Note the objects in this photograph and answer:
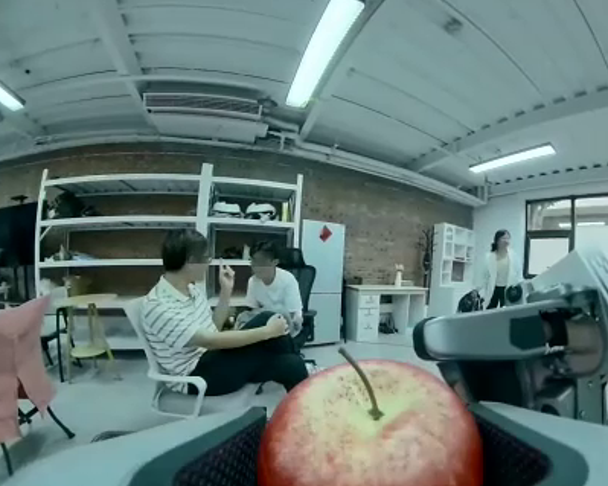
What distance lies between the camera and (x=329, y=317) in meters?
2.77

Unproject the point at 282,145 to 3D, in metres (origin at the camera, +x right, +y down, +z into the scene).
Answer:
(-0.311, -1.292, 3.138)

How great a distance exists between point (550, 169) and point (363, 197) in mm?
3411

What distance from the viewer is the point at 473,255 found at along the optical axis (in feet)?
13.10

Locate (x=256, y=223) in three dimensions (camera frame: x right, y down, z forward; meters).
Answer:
(-0.503, -0.214, 2.571)

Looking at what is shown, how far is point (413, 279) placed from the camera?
383.7 cm

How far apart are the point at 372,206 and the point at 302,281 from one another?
212.6 cm

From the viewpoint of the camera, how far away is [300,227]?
2.87 metres

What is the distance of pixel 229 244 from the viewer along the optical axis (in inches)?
118.65

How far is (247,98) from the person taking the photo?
2.52 metres

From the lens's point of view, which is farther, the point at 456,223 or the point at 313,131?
the point at 456,223

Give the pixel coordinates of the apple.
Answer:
(371, 470)

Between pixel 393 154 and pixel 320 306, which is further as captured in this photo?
pixel 393 154

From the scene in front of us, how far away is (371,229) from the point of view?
3.69 metres

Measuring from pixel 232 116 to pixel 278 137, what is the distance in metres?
0.71

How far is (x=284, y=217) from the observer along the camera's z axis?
8.977ft

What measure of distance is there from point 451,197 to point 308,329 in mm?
3922

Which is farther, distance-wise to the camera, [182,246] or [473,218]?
[473,218]
